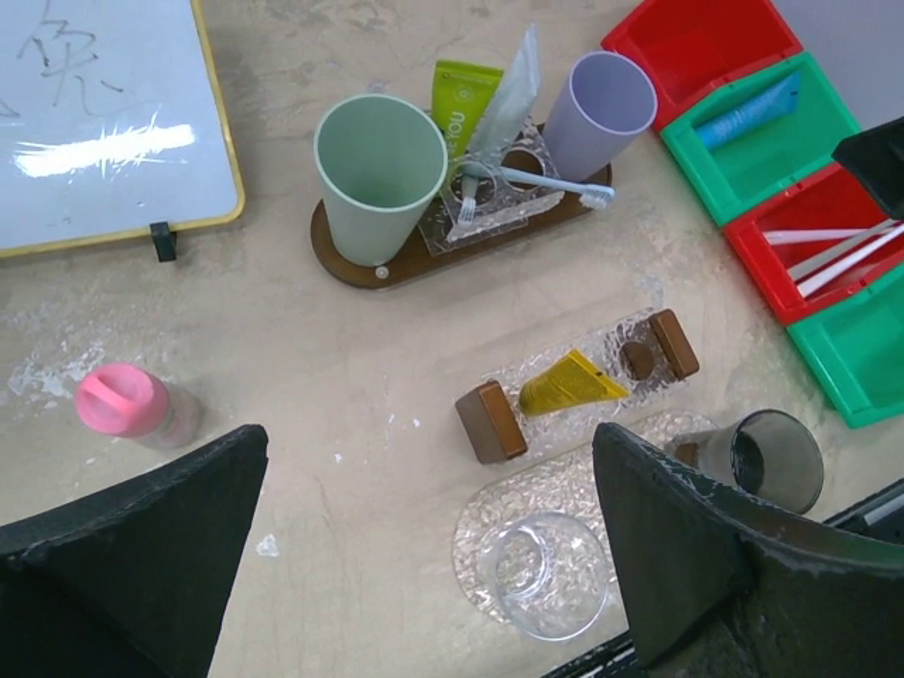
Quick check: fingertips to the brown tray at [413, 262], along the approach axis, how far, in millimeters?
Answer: Approx. 297 mm.
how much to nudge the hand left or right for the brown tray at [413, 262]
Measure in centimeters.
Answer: 3.0 cm to the left.
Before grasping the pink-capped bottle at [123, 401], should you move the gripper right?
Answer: No.
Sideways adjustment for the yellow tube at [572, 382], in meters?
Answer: 0.085 m to the right.
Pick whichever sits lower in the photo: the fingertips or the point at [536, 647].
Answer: The point at [536, 647].
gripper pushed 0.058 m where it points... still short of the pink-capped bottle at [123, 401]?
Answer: Yes.
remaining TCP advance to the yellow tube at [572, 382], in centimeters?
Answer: Approx. 14.7 cm.
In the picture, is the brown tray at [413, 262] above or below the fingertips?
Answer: Above.
